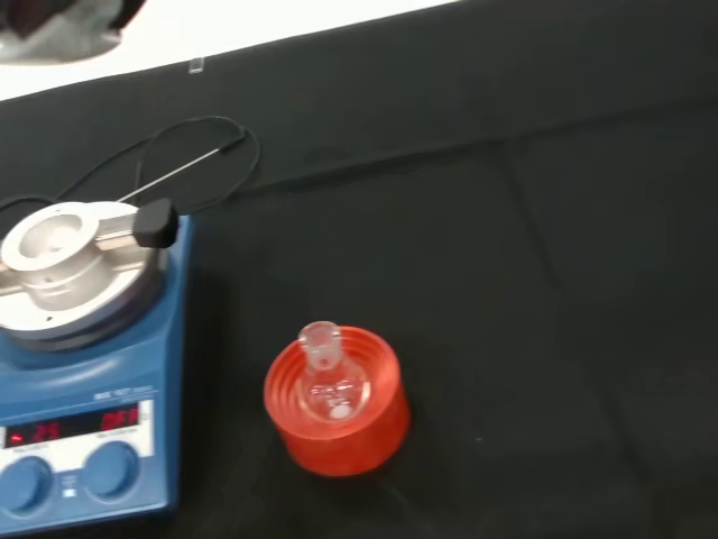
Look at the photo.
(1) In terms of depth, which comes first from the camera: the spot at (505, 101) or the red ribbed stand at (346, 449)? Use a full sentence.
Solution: Of the spot at (505, 101) and the red ribbed stand at (346, 449), the shallower in depth is the red ribbed stand at (346, 449).
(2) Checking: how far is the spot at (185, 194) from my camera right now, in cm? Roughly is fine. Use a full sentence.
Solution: The camera sees the spot at (185, 194) at a depth of 74 cm.
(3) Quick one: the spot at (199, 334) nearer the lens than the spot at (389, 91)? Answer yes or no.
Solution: Yes
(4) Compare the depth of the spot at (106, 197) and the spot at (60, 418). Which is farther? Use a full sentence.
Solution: Of the pair the spot at (106, 197) and the spot at (60, 418), the one farther out is the spot at (106, 197).
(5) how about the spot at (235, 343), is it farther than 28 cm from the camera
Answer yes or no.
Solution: Yes
